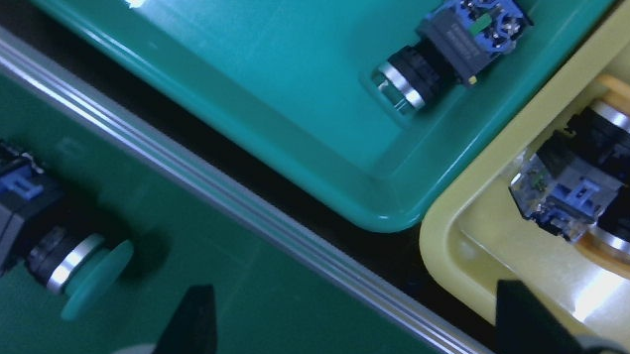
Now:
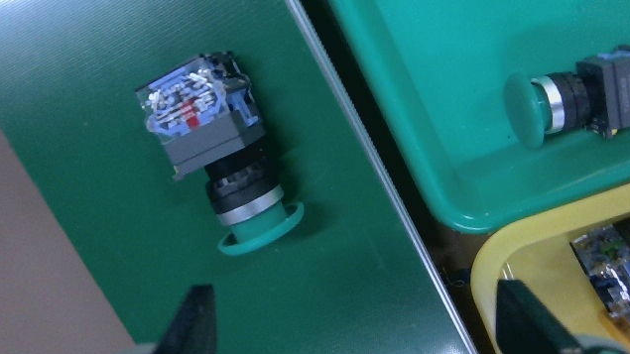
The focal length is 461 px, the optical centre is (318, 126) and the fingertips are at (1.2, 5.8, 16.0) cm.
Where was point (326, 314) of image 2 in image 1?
out of view
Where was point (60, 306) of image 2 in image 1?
out of view
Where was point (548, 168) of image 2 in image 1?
[444, 135]
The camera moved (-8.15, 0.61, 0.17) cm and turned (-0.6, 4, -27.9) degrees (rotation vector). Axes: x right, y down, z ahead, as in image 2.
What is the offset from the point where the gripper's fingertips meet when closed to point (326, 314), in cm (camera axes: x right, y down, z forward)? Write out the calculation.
Match in image 1: out of view, so can't triangulate
Estimated depth: about 21.5 cm
Right of the camera = (x - centre x) * depth / focal length = (326 - 318) * 21.5 / 461 = 0.4 cm
Down from the camera = (y - centre y) * depth / focal length = (314 - 126) * 21.5 / 461 = 8.8 cm
From the fingertips = (right, down, depth) - fingertips = (0.4, 8.8, 21.5) - (1.2, 5.8, 16.0) = (-0.8, 3.0, 5.5) cm
Would the fingertips close on that exact spot? no
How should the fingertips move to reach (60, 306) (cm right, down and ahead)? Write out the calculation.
Match in image 1: out of view, so can't triangulate
Estimated depth: about 31.9 cm
Right of the camera: about -18.0 cm
Down from the camera: about 12.5 cm
From the fingertips = (right, down, depth) - fingertips = (-18.0, 12.5, 31.9) - (1.2, 5.8, 16.0) = (-19.2, 6.7, 15.9) cm
Would the fingertips close on that exact spot? no
